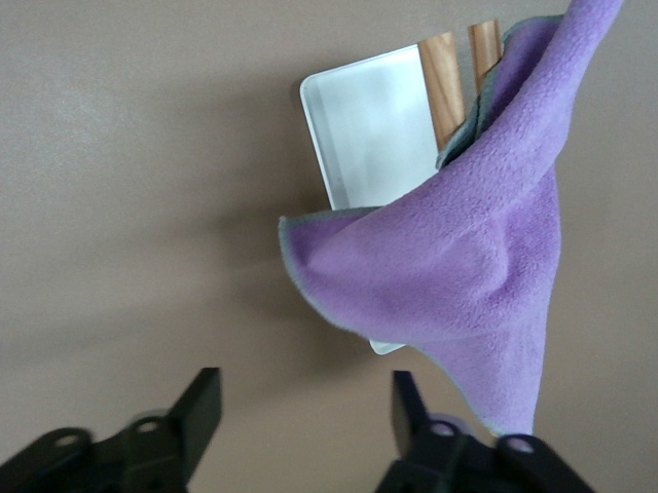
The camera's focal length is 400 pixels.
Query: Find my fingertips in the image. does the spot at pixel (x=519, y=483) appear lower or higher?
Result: The spot at pixel (x=519, y=483) is lower in the image.
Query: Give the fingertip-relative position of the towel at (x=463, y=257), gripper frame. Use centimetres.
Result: Shift 7.4 cm right, 5.6 cm up and 3.6 cm forward.
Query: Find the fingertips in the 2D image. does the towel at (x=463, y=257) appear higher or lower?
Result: In the 2D image, the towel at (x=463, y=257) appears higher than the fingertips.
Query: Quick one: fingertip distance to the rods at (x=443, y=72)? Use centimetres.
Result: The fingertips are 15.1 cm from the rods at (x=443, y=72).
